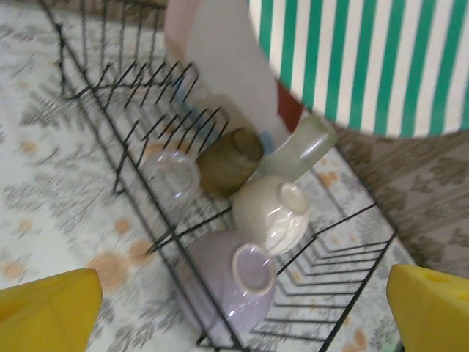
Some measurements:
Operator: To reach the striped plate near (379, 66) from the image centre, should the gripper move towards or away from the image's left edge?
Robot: Away from.
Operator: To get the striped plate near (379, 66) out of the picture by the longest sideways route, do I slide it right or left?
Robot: Left.
